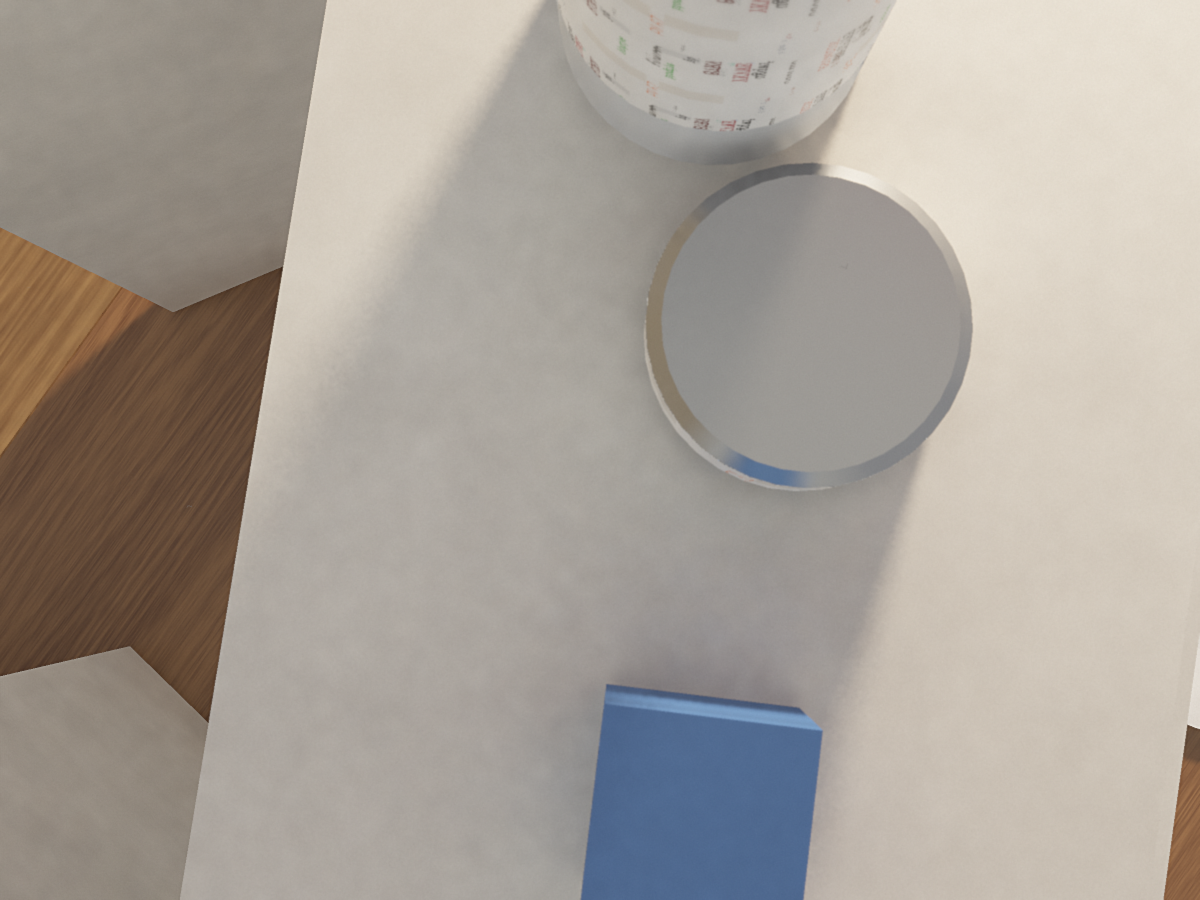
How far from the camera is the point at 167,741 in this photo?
96.9 centimetres

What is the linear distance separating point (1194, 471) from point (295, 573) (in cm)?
25.0

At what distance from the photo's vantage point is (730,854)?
0.405 meters

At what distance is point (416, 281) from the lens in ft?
1.531

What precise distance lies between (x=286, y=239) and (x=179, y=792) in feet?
1.095

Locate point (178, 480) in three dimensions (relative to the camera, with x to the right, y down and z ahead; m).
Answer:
(-0.272, 0.020, 1.075)

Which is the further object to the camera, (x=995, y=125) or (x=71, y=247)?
(x=71, y=247)

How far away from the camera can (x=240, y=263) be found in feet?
3.366

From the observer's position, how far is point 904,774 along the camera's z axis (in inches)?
18.04

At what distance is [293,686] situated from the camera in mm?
462

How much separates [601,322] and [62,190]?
0.395m

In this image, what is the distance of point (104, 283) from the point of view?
5.596 feet

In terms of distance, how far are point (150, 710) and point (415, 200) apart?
0.609m

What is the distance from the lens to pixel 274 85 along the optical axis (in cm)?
74.2

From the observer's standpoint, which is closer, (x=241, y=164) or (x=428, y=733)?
(x=428, y=733)

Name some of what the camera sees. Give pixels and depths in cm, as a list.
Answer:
- can [807, 327]: 43.0 cm

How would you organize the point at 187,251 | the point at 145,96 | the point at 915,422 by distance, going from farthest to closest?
1. the point at 187,251
2. the point at 145,96
3. the point at 915,422

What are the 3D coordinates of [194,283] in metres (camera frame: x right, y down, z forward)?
(-0.250, -0.103, 1.028)
